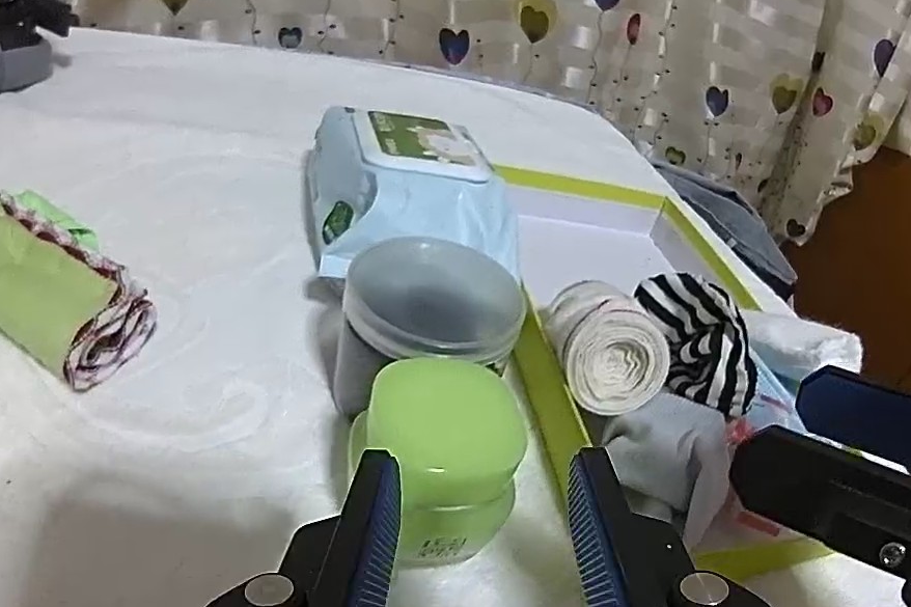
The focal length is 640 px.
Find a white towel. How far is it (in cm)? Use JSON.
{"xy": [610, 345], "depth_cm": 25.0}
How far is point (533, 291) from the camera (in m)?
0.365
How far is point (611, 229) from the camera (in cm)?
45.5
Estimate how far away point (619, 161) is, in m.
0.593
